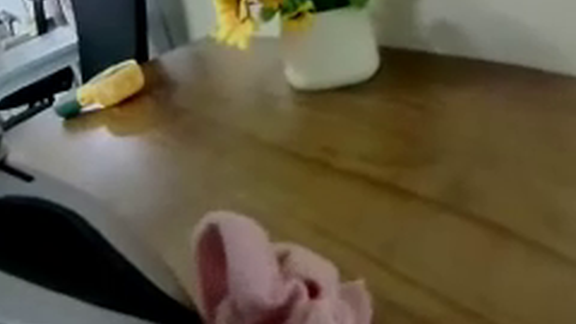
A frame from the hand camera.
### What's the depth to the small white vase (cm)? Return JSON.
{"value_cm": 34.8}

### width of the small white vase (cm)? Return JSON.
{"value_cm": 9.9}

